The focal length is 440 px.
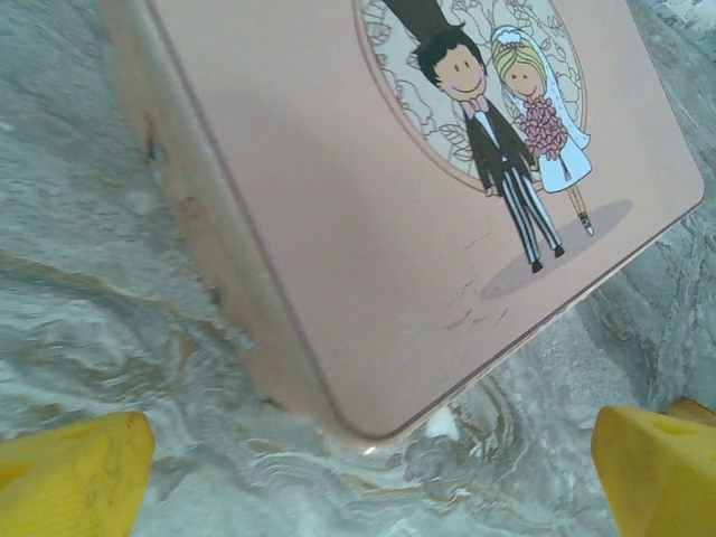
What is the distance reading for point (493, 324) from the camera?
14.4cm

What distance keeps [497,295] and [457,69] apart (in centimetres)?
8.1

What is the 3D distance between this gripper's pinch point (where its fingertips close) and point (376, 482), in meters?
0.13

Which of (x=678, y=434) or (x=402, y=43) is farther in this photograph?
(x=402, y=43)

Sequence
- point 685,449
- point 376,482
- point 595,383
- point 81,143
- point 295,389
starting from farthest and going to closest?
point 595,383
point 376,482
point 81,143
point 295,389
point 685,449

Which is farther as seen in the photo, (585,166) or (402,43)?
(585,166)

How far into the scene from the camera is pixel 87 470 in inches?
2.96

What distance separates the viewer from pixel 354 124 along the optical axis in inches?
5.13

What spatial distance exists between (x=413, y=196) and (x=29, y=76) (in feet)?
0.51

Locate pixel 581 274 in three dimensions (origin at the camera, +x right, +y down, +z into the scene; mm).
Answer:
(88, 2, 170)

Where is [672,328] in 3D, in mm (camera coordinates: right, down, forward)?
(256, 48, 350)

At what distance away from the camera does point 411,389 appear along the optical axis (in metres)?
0.12

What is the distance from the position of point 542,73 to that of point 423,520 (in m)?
0.21

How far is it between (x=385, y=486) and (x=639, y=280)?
0.869 ft

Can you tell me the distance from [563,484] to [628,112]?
0.22 metres

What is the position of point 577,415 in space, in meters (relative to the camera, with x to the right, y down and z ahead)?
(0.145, 0.096, 0.284)

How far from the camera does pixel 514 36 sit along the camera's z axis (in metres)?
0.17

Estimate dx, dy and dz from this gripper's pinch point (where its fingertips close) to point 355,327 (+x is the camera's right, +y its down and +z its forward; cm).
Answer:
(-0.2, -1.9, 2.6)

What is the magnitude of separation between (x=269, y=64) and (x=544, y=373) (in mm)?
244

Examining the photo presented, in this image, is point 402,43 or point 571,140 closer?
point 402,43

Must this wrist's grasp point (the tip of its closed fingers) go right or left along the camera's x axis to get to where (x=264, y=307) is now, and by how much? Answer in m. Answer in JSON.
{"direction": "left", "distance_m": 0.026}

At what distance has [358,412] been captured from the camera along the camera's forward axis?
0.12m

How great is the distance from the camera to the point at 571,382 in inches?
11.27

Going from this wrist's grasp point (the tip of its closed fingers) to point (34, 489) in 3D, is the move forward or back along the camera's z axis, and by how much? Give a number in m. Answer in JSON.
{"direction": "back", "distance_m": 0.029}

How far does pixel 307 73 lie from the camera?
0.13 metres

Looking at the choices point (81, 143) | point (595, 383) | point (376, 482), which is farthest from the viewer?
point (595, 383)

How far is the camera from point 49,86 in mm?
169
